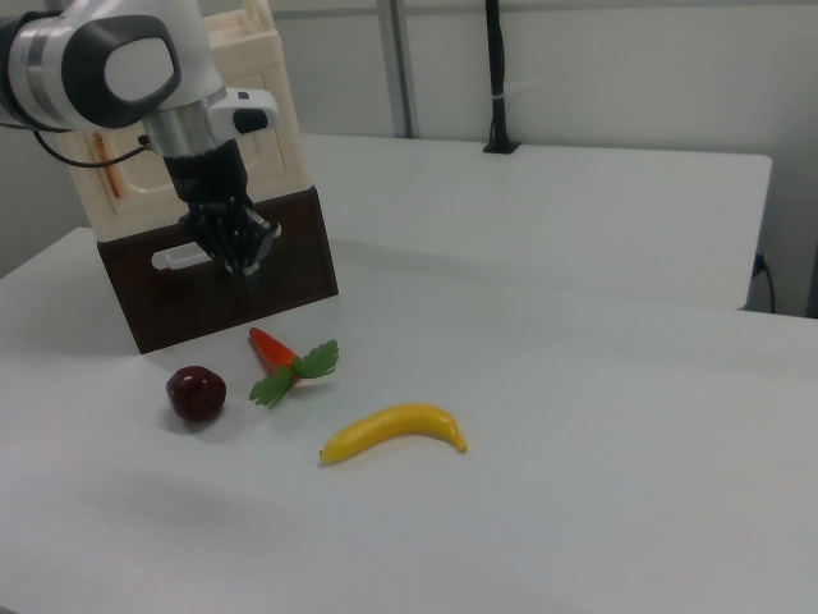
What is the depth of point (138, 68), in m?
0.653
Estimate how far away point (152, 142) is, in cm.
76.0
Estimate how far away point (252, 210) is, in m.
0.814
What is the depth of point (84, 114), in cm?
64.1
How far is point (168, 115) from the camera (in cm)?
72.8
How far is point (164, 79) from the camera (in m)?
0.675
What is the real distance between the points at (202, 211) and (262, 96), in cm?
14.3
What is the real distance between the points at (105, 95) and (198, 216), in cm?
20.8
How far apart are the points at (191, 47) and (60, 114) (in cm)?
13.3
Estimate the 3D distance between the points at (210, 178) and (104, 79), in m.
0.161
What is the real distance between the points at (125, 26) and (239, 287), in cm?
31.6
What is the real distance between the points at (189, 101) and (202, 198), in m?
0.101
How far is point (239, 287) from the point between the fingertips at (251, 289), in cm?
1.5
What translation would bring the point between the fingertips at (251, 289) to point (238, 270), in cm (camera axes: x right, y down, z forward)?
-0.8, -2.1, -2.8
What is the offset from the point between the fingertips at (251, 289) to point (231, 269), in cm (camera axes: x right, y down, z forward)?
-1.7, -2.2, -2.3
